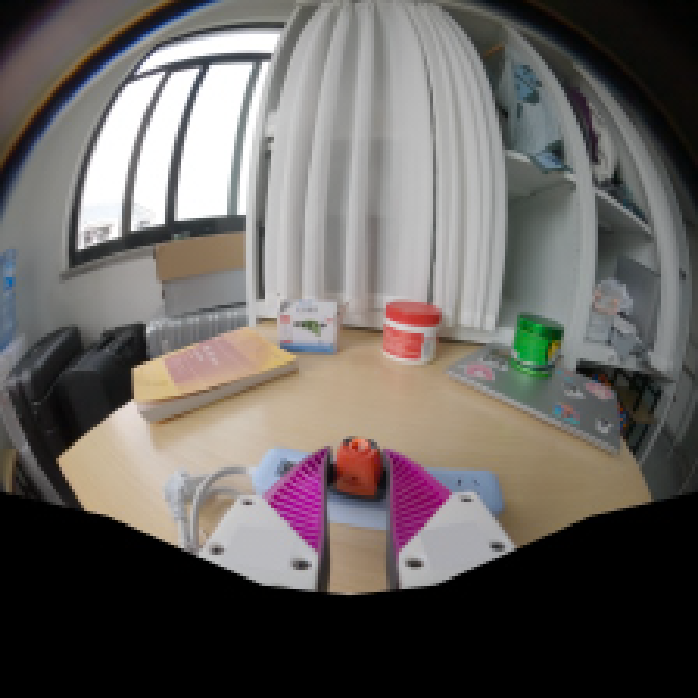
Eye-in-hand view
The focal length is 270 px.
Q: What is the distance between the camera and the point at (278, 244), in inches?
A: 19.2 inches, roughly.
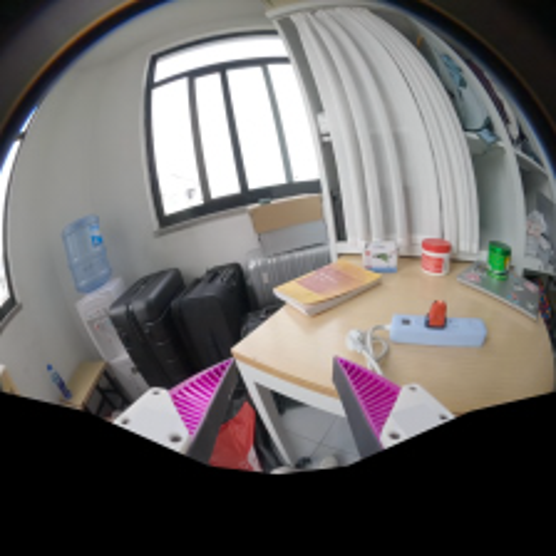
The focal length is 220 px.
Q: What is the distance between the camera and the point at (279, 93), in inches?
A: 43.0 inches, roughly.
